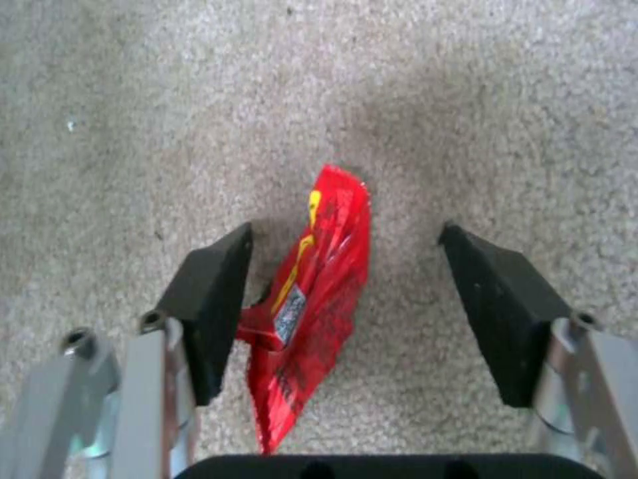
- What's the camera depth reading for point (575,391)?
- ~0.070 metres
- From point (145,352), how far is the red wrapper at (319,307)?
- ~0.065 metres
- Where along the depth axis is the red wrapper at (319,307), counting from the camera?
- ~0.122 metres
